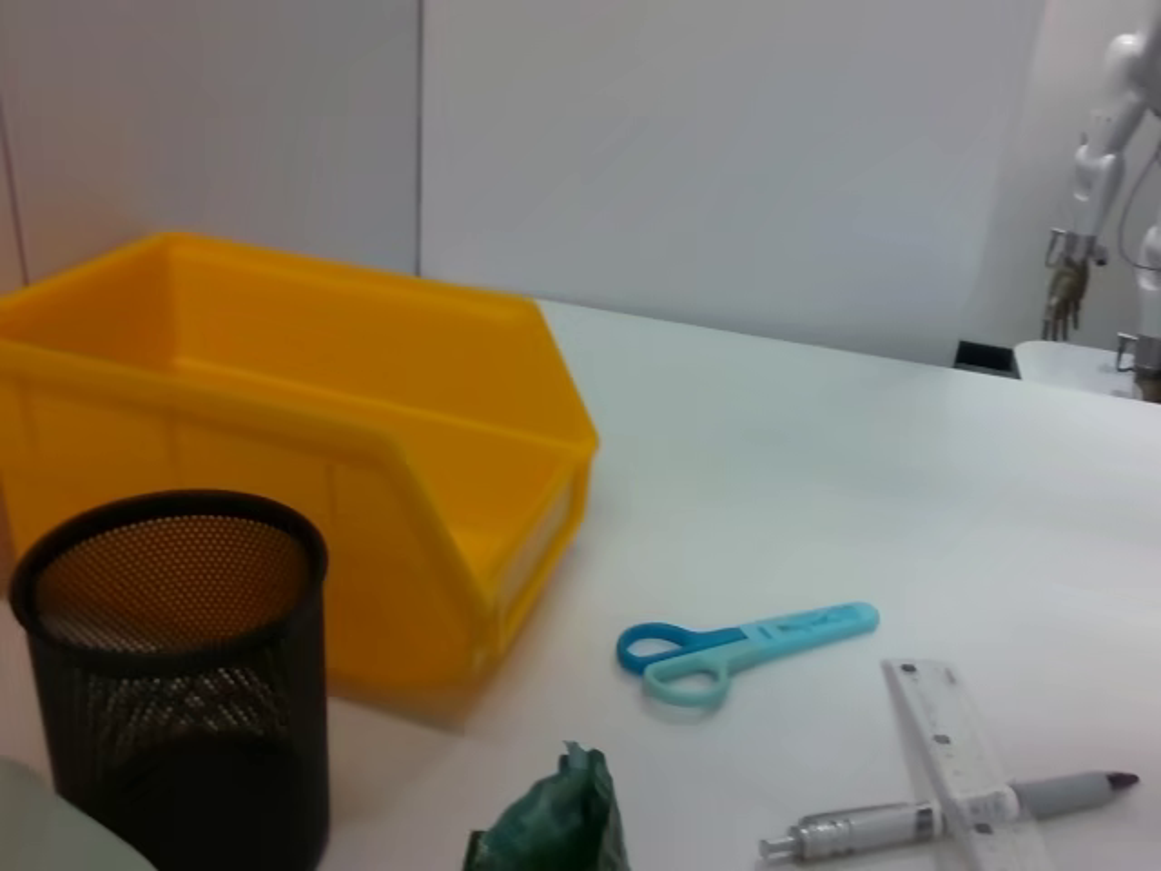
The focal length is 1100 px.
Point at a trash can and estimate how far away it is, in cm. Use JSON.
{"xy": [167, 608], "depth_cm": 35.1}
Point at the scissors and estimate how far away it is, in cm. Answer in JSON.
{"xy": [719, 654], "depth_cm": 44.3}
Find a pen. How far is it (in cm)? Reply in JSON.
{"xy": [840, 833], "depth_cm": 36.2}
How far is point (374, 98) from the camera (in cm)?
71.3
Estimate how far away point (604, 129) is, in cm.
76.2
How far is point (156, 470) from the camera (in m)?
0.40
